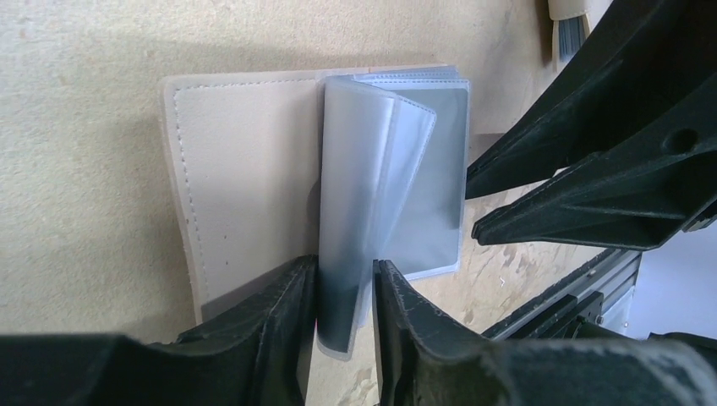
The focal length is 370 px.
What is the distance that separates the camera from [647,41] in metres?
0.139

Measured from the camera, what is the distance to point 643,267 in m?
0.608

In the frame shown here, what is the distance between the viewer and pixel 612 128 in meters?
0.167

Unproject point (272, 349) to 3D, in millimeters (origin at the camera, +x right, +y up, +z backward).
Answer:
(-18, -29, -73)

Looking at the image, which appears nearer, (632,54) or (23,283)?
(23,283)

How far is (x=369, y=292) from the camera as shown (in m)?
0.143

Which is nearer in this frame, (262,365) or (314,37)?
(262,365)

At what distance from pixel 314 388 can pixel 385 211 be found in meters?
0.110

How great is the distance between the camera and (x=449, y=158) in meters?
0.170

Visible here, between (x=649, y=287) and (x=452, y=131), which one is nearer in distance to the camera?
(x=452, y=131)

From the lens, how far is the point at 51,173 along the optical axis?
4.06 inches

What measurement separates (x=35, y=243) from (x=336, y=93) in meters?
0.101

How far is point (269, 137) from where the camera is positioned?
12.5 cm

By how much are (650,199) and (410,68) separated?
116mm

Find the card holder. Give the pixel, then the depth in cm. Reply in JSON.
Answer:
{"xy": [246, 169], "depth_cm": 12.3}

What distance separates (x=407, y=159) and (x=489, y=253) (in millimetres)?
170

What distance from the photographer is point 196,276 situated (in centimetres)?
12.0

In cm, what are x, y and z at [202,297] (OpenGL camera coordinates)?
(-5.5, -3.1, -12.3)
